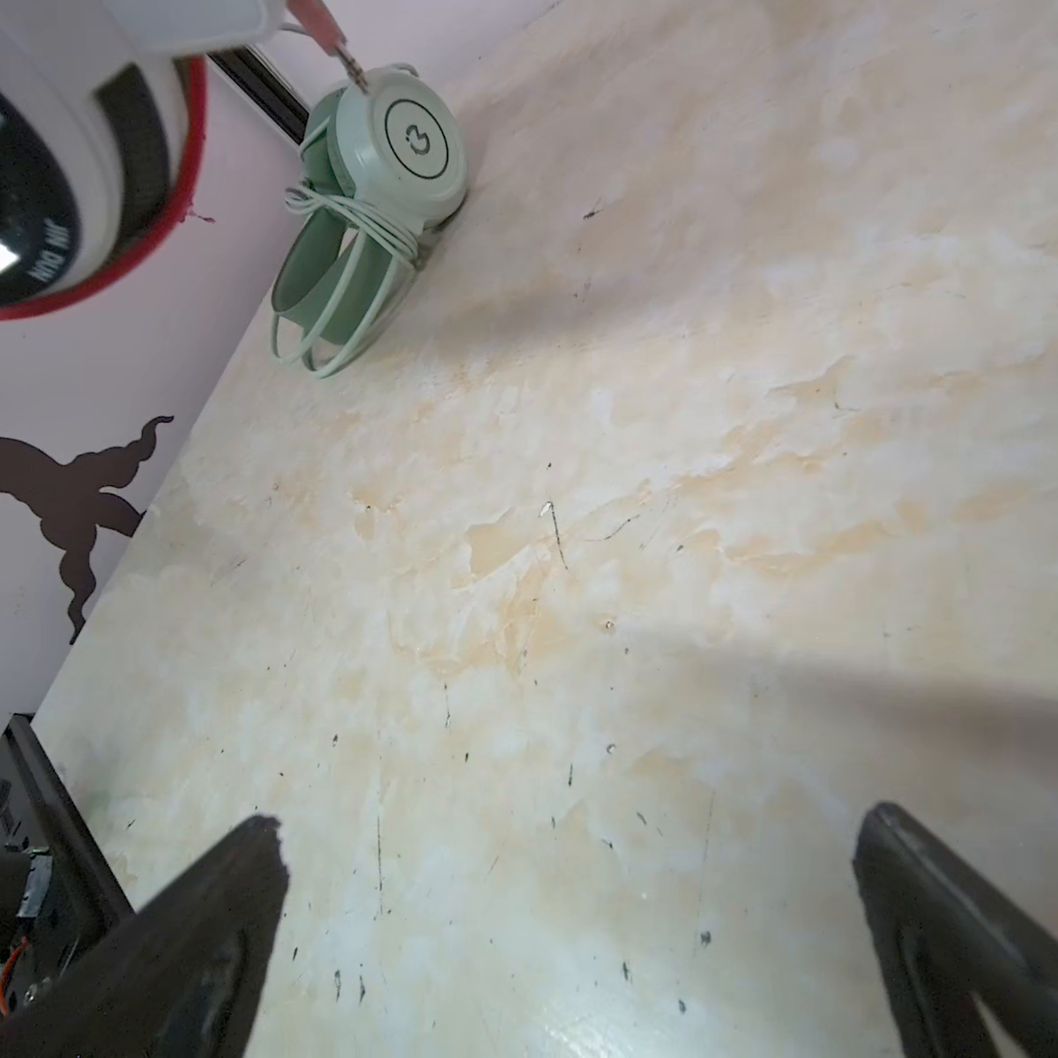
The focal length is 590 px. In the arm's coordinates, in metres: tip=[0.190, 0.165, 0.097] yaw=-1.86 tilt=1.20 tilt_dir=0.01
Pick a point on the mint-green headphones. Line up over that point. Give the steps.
Mint-green headphones: at (384, 163)
Where the gripper would land: (765, 885)
Gap right in the image ≈ -0.156 m
Gap up in the image ≈ 0.401 m
Image right, in the arm's axes = (cos(yaw), sin(yaw)) = (cos(-1.86), sin(-1.86)) = (-0.285, -0.958)
Image up, in the arm's axes = (-sin(yaw), cos(yaw)) = (0.958, -0.285)
Move = gap right × image right + gap up × image up = -0.156 × (-0.285, -0.958) + 0.401 × (0.958, -0.285) = (0.429, 0.035) m
New position = tip + move = (0.190, 0.165) + (0.429, 0.035) = (0.619, 0.200) m
Length of the move = √(0.429² + 0.035²) = 0.430 m
Lined up already (within 0.02 m)? 0.430 ≥ 0.02, so no
